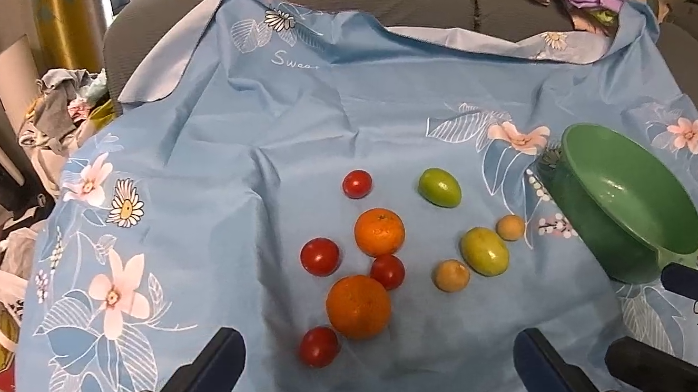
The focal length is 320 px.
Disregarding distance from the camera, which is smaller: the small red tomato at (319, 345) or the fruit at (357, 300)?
the small red tomato
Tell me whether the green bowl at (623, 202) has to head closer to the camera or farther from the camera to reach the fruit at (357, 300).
closer
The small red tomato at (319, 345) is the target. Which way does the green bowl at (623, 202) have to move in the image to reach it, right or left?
left
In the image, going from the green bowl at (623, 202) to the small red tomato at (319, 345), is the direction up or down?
down
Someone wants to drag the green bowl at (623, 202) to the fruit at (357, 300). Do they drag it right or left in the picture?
left
